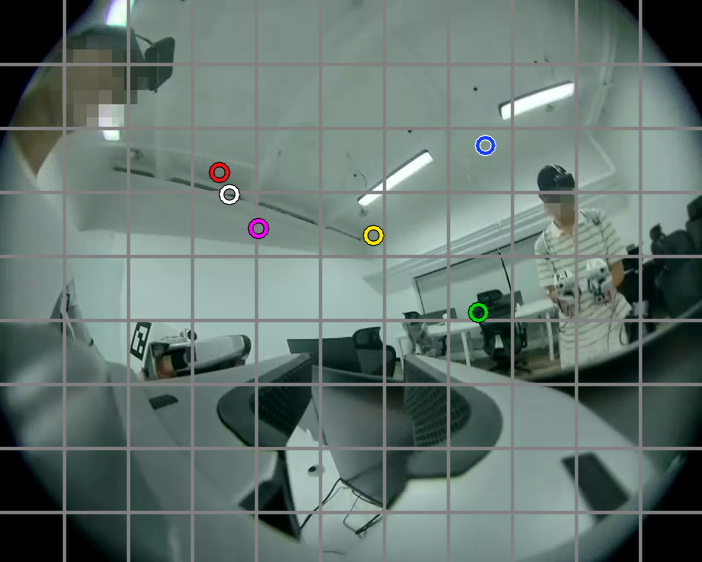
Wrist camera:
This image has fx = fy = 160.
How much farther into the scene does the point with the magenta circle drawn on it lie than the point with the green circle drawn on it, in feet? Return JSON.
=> {"value_ft": 2.0}
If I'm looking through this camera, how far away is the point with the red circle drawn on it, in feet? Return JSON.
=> {"value_ft": 6.0}
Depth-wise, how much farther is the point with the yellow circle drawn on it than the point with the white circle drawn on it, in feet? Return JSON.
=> {"value_ft": 6.6}
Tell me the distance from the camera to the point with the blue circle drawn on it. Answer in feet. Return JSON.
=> {"value_ft": 6.1}
